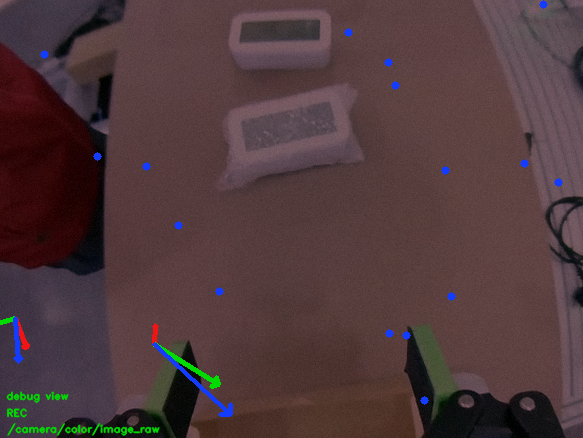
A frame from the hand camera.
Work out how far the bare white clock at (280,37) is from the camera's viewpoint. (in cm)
47.7 cm
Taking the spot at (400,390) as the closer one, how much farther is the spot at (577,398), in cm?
13.7 cm
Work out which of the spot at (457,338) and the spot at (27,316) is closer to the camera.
The spot at (457,338)
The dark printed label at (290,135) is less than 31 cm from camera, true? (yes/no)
No
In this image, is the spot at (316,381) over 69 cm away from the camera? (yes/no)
No
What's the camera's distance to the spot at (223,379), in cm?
43.9 cm
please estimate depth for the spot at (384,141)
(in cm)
48.1 cm
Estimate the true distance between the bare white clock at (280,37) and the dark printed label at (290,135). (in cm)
15.3 cm
